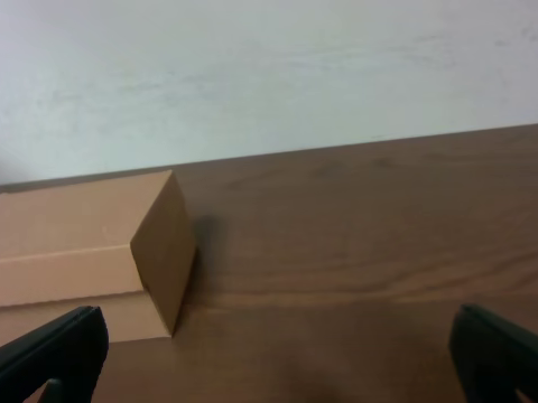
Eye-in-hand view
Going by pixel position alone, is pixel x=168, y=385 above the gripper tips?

No.

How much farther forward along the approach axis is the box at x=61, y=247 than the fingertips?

Approximately 15.4 centimetres.

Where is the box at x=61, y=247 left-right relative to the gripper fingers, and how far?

15.9 centimetres left.

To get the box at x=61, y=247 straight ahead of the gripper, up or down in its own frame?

Down.

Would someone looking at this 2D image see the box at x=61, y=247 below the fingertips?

No.

